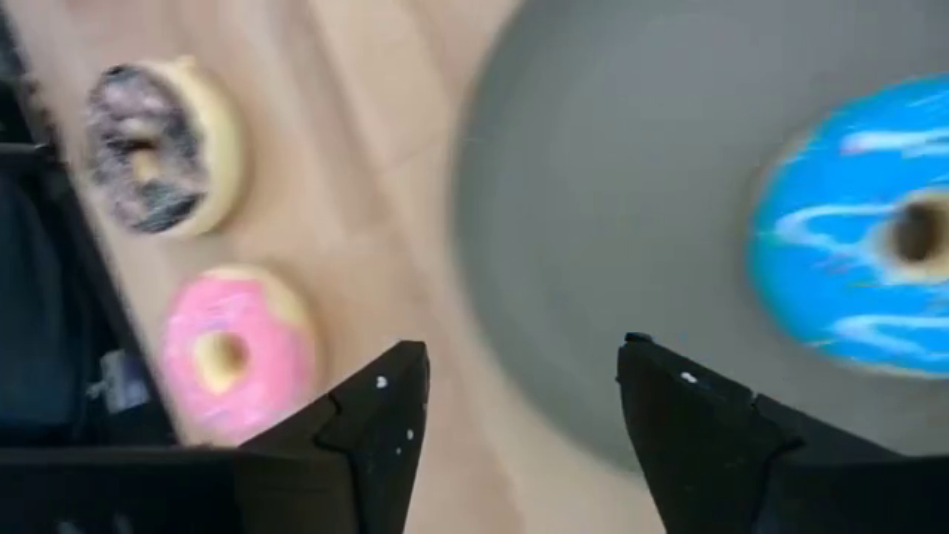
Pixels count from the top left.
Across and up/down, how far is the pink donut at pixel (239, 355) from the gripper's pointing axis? Left by 12.9 centimetres, down by 6.8 centimetres.
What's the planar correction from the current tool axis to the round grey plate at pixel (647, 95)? Right by 4.7 centimetres, up by 5.3 centimetres.
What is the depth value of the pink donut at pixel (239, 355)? About 23.6 centimetres.
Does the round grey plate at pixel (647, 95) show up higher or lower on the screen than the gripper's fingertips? Higher.
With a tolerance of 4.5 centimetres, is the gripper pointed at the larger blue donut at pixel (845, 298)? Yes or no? No.
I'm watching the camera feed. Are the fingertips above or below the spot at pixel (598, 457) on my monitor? Above.
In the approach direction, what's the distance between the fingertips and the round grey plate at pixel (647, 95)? About 7.9 centimetres.
